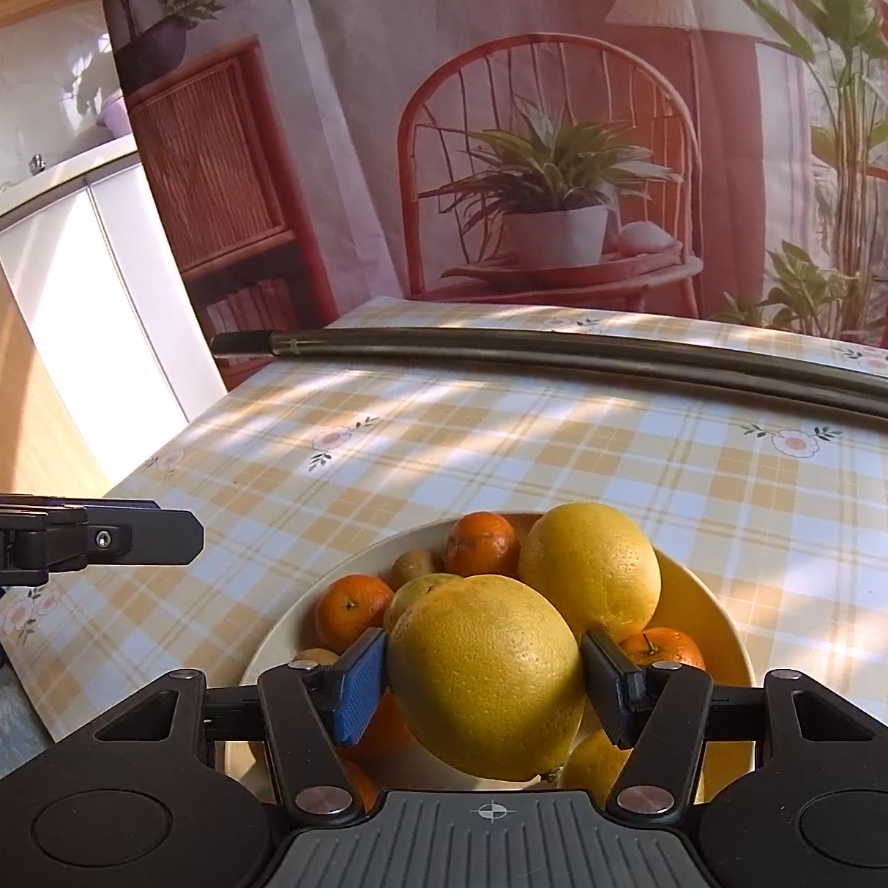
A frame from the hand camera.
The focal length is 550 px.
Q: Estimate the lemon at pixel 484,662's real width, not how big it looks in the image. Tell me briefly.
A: The width of the lemon at pixel 484,662 is 45 mm.
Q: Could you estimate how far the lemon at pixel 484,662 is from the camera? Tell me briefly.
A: The lemon at pixel 484,662 lies at roughly 114 mm from the camera.
